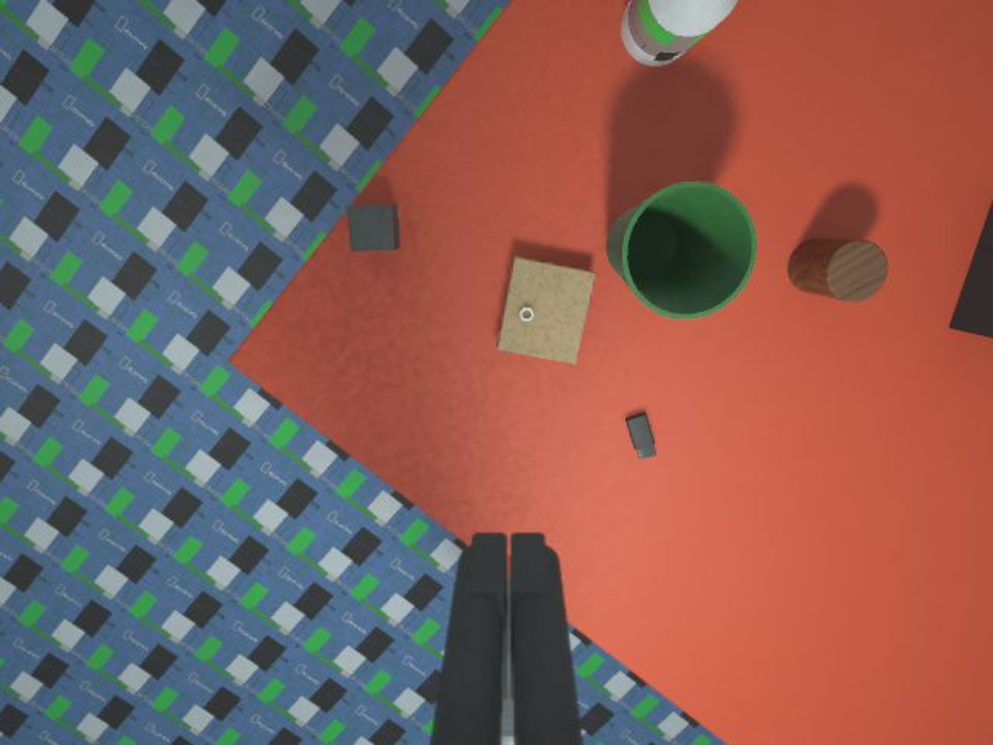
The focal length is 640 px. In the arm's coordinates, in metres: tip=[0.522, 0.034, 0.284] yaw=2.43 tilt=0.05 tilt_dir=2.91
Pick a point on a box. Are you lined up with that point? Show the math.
Box: pixel (550, 306)
Spot straight below the gripper: (490, 318)
Error right in the image ≈ 0.044 m
Error up in the image ≈ 0.012 m
Image right, in the arm's axes = (cos(yaw), sin(yaw)) = (cos(2.43), sin(2.43)) = (-0.757, 0.653)
Image up, in the arm's axes = (-sin(yaw), cos(yaw)) = (-0.653, -0.757)
Move = error right × image right + error up × image up = 0.044 × (-0.757, 0.653) + 0.012 × (-0.653, -0.757) = (-0.041, 0.020) m
New position = tip + move = (0.522, 0.034) + (-0.041, 0.020) = (0.481, 0.054) m
Distance to move = √((-0.041)² + 0.020²) = 0.046 m
Lined up (within 0.02 m)? 0.046 ≥ 0.02, so no
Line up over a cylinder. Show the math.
Cylinder: pixel (838, 269)
Spot straight below the gripper: (490, 318)
Error right in the image ≈ 0.235 m
Error up in the image ≈ 0.038 m
Image right, in the arm's axes = (cos(yaw), sin(yaw)) = (cos(2.43), sin(2.43)) = (-0.757, 0.653)
Image up, in the arm's axes = (-sin(yaw), cos(yaw)) = (-0.653, -0.757)
Move = error right × image right + error up × image up = 0.235 × (-0.757, 0.653) + 0.038 × (-0.653, -0.757) = (-0.203, 0.125) m
New position = tip + move = (0.522, 0.034) + (-0.203, 0.125) = (0.319, 0.159) m
Distance to move = √((-0.203)² + 0.125²) = 0.238 m
Lined up to begin with (within 0.02 m)? 0.238 ≥ 0.02, so no
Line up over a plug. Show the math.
Plug: pixel (641, 435)
Spot straight below the gripper: (490, 318)
Error right in the image ≈ 0.119 m
Error up in the image ≈ -0.095 m
Image right, in the arm's axes = (cos(yaw), sin(yaw)) = (cos(2.43), sin(2.43)) = (-0.757, 0.653)
Image up, in the arm's axes = (-sin(yaw), cos(yaw)) = (-0.653, -0.757)
Move = error right × image right + error up × image up = 0.119 × (-0.757, 0.653) + (-0.095) × (-0.653, -0.757) = (-0.028, 0.150) m
New position = tip + move = (0.522, 0.034) + (-0.028, 0.150) = (0.494, 0.184) m
Distance to move = √((-0.028)² + 0.150²) = 0.153 m
Lined up to begin with (within 0.02 m)? 0.153 ≥ 0.02, so no
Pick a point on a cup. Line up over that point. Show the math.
Cup: pixel (685, 249)
Spot straight below the gripper: (490, 318)
Error right in the image ≈ 0.142 m
Error up in the image ≈ 0.051 m
Image right, in the arm's axes = (cos(yaw), sin(yaw)) = (cos(2.43), sin(2.43)) = (-0.757, 0.653)
Image up, in the arm's axes = (-sin(yaw), cos(yaw)) = (-0.653, -0.757)
Move = error right × image right + error up × image up = 0.142 × (-0.757, 0.653) + 0.051 × (-0.653, -0.757) = (-0.141, 0.054) m
New position = tip + move = (0.522, 0.034) + (-0.141, 0.054) = (0.381, 0.088) m
Distance to move = √((-0.141)² + 0.054²) = 0.151 m
Lined up to begin with (within 0.02 m)? 0.151 ≥ 0.02, so no
